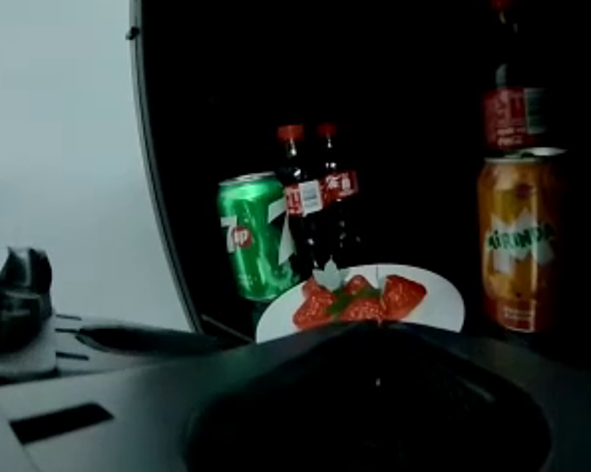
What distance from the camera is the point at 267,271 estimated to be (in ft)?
0.915

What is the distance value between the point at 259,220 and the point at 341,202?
0.121 metres

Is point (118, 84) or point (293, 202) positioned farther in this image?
point (118, 84)

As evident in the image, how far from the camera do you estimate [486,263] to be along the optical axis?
0.163 m

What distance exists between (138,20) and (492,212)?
32.0cm

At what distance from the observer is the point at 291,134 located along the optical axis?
30.5cm

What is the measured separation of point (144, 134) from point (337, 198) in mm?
207

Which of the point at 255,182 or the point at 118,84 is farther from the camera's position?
the point at 118,84

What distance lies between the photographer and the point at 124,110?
528 mm

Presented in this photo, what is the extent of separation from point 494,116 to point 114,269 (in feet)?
2.072

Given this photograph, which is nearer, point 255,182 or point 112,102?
point 255,182

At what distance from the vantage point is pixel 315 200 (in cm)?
31.0

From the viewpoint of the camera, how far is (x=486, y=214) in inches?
6.05

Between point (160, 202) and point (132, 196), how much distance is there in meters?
0.352

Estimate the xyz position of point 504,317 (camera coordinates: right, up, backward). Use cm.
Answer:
(12.6, -5.7, -15.9)

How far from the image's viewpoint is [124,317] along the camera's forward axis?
0.575 m

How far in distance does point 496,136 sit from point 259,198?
20.0cm

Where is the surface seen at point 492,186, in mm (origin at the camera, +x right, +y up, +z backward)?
(110, 26, -143)

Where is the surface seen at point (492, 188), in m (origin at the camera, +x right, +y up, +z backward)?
(0.110, 0.024, -0.143)

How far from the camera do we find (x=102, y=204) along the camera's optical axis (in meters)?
0.531

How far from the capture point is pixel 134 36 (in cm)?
23.3
